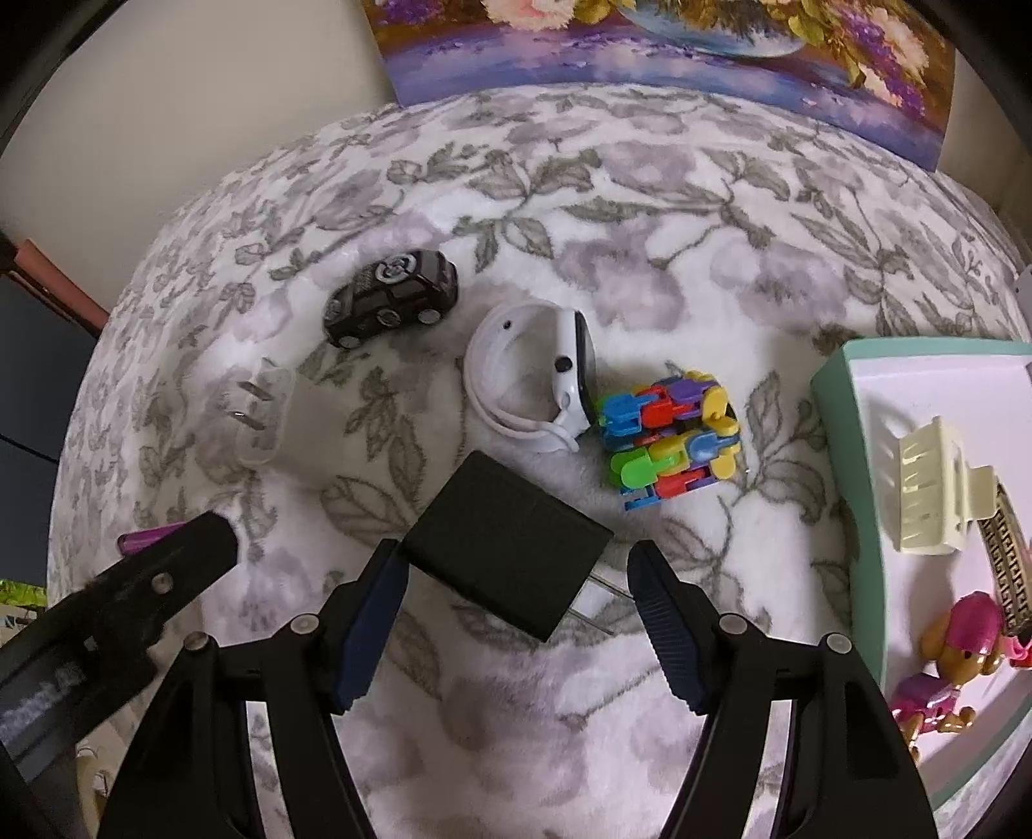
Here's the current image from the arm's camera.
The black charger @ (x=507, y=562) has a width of 52 mm.
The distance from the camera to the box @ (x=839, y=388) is 108 mm.
